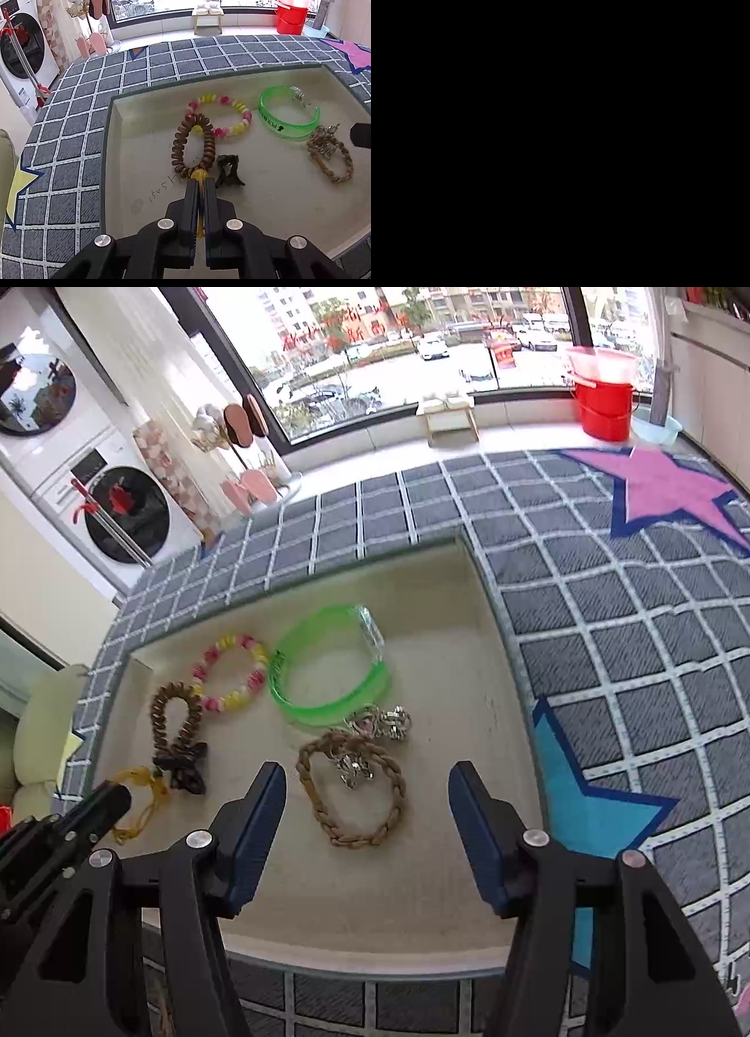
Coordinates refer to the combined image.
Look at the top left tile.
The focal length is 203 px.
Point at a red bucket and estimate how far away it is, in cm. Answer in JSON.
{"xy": [293, 16], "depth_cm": 146.7}
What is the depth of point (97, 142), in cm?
21.1
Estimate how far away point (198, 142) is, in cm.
20.0
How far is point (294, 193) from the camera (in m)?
0.16
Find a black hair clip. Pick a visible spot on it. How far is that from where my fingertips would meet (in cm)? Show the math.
Where the fingertips would meet: pixel (201, 184), depth ≈ 13.1 cm
Black hair clip: pixel (228, 171), depth ≈ 17.0 cm
Forward = object depth - fingertip depth = 17.0 - 13.1 = 3.9 cm
Right of the fingertips ≈ 2.3 cm
Down from the fingertips ≈ -0.2 cm
Distance = √(forward² + right² + down²) = √(3.9² + 2.3² + (-0.2)²) = 4.5 cm
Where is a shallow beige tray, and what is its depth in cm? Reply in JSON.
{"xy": [283, 203], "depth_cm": 15.5}
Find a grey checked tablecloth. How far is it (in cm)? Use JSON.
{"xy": [69, 171], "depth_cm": 18.6}
